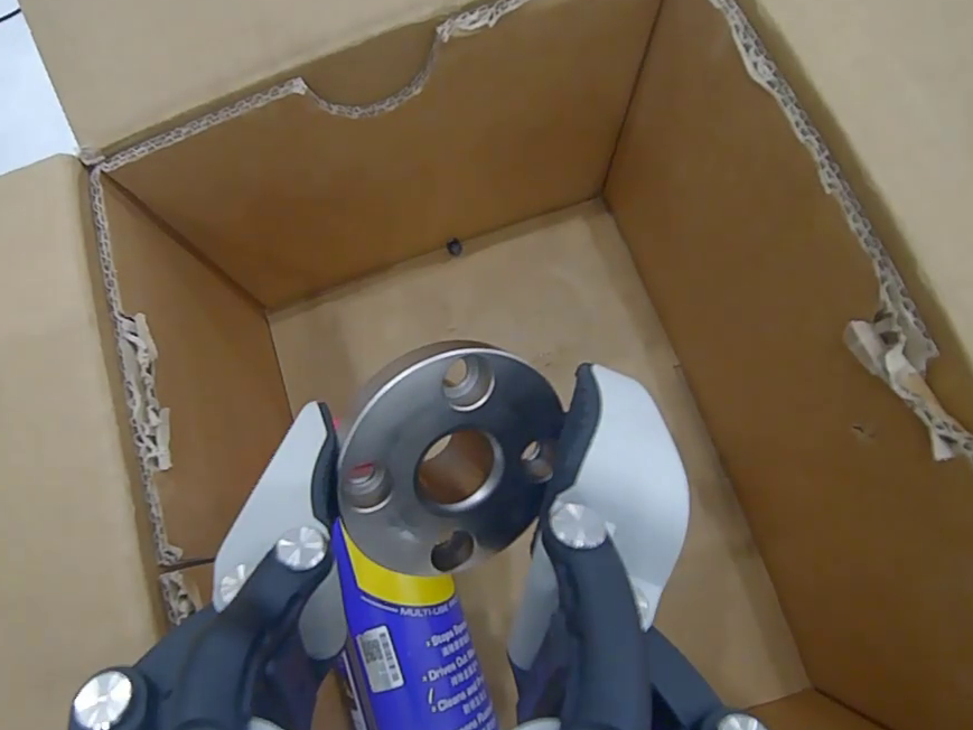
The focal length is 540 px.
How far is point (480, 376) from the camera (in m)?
0.12
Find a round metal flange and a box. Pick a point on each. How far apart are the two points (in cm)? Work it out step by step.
Round metal flange: pixel (434, 424), depth: about 11.6 cm
Box: pixel (808, 161), depth: about 15.5 cm
Gap in the image plane: about 14.0 cm
Depth gap = 15.5 - 11.6 = 3.9 cm
Straight-line distance = sqrt(gap in the image plane^2 + depth gap^2) = sqrt(14.0^2 + 3.9^2) = 14.5 cm
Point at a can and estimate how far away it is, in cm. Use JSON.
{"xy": [415, 691], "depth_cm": 22.5}
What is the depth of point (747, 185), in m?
0.19
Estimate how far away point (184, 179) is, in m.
0.21
